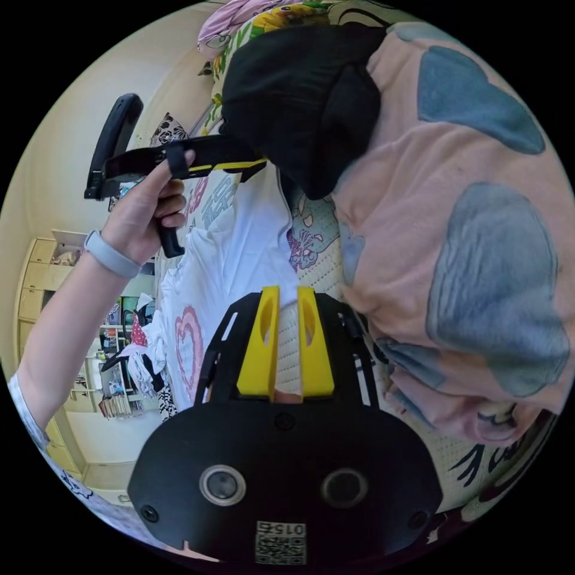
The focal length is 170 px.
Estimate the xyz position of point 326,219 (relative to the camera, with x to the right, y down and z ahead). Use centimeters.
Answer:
(4.5, -8.1, 17.3)

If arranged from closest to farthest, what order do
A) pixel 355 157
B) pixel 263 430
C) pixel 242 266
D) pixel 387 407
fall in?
pixel 263 430 < pixel 355 157 < pixel 387 407 < pixel 242 266

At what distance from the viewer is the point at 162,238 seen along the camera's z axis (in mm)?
171

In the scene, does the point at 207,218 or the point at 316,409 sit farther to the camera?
the point at 207,218

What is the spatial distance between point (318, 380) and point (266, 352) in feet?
0.086

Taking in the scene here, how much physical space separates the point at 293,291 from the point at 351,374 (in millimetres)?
139

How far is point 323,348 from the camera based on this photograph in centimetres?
7.5

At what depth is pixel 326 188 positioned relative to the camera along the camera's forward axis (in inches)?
5.19

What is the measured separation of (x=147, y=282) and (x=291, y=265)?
10.364 ft

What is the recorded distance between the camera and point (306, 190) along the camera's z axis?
0.136 m

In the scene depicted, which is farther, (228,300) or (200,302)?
(200,302)

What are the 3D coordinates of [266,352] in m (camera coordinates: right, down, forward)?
(-0.008, 0.027, 0.074)

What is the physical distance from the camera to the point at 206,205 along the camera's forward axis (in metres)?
0.393

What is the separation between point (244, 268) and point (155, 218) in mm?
146

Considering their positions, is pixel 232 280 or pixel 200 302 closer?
pixel 232 280

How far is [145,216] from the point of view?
0.131 metres

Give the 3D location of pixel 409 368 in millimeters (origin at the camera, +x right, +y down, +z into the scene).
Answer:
(79, 48, 85)

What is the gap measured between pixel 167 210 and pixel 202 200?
0.342 metres

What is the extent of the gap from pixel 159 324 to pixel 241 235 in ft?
2.445

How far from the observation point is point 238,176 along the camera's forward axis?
306mm

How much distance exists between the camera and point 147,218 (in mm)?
134

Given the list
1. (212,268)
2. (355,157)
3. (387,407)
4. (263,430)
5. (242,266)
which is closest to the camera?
(263,430)

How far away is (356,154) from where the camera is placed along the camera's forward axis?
8.7 centimetres
